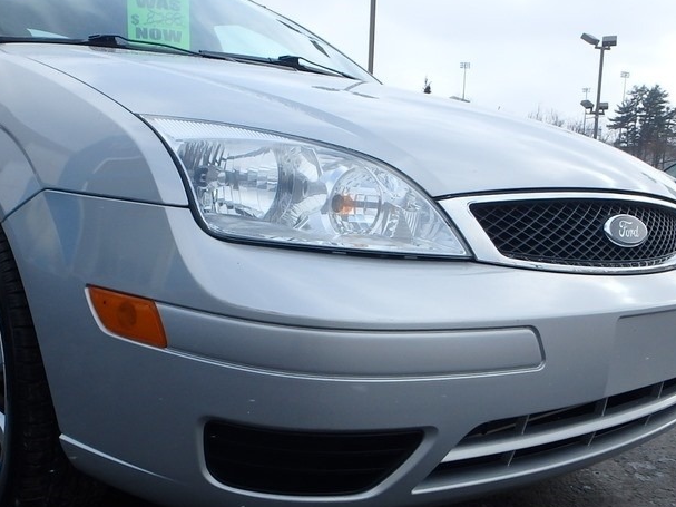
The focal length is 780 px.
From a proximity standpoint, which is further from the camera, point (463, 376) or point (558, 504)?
point (558, 504)

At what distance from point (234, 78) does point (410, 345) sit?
0.87 m

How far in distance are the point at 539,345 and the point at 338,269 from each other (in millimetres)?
381

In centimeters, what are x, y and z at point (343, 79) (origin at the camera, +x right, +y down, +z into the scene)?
(1, -54, 245)

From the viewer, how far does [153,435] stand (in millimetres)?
1288

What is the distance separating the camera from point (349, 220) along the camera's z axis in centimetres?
138

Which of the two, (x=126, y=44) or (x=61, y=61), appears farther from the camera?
(x=126, y=44)

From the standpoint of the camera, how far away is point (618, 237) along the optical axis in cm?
167

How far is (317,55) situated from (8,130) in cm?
148

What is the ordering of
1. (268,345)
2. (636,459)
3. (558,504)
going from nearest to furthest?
1. (268,345)
2. (558,504)
3. (636,459)

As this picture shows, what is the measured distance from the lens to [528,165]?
5.37 ft

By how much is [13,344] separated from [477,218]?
0.93 m

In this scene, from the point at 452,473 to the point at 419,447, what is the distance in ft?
0.38

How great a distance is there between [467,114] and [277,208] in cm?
79

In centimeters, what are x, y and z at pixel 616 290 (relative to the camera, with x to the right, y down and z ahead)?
(53, 7, 153)

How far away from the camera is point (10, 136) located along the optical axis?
1626 millimetres

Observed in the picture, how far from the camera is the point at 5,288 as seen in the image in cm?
154

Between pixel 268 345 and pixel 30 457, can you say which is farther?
pixel 30 457

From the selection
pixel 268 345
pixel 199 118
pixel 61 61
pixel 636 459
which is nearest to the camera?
pixel 268 345

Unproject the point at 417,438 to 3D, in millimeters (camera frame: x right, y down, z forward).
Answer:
(132, 310, 1303)

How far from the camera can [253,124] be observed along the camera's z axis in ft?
4.79

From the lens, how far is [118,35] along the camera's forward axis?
232 centimetres

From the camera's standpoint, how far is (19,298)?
5.00ft
